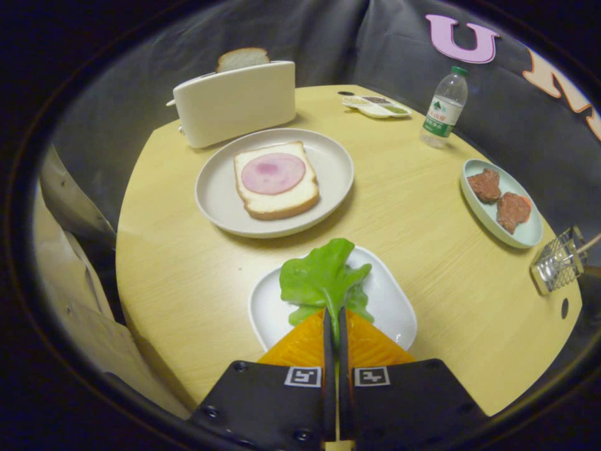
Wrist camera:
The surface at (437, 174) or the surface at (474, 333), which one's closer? the surface at (474, 333)
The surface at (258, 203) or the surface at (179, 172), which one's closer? the surface at (258, 203)
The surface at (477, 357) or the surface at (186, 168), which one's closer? the surface at (477, 357)
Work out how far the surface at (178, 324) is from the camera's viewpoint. approx. 17.3 cm
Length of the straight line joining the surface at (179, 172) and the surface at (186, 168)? approx. 1.5 cm
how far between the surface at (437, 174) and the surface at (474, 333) approx. 28.8 cm
